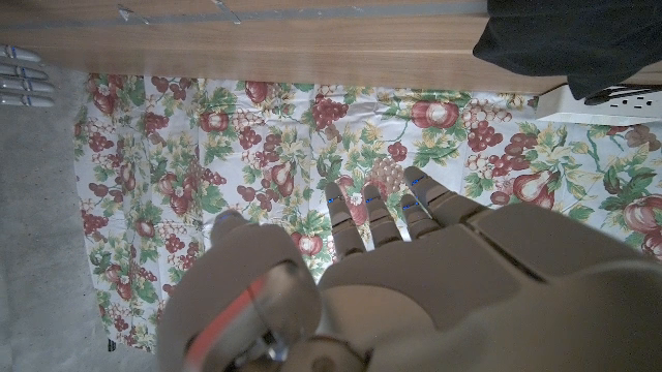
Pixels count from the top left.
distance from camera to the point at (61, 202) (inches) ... 25.3
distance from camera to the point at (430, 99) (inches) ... 18.6
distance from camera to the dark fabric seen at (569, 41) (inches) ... 6.6
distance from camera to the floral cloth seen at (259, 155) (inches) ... 24.3
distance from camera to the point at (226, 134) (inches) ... 24.3
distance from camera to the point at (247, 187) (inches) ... 25.1
